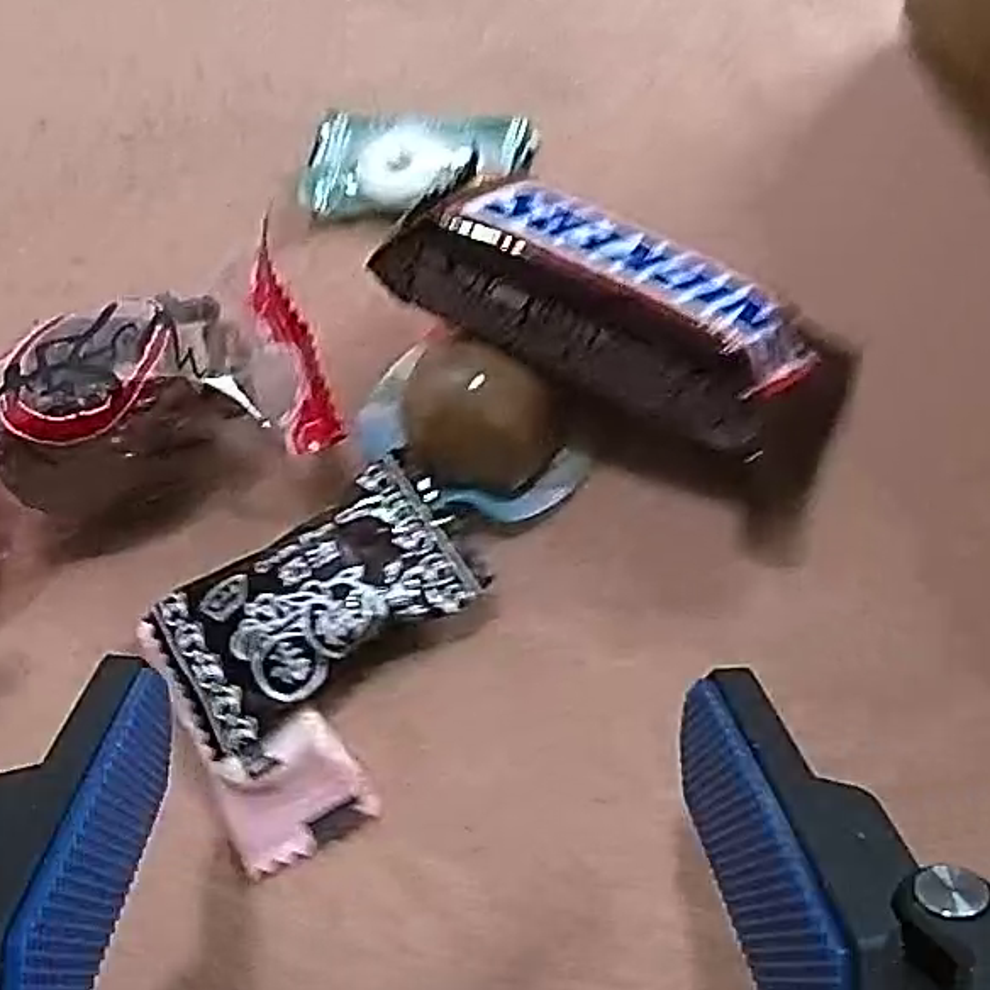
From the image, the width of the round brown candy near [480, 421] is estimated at 27 mm.
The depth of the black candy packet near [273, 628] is 155 mm.
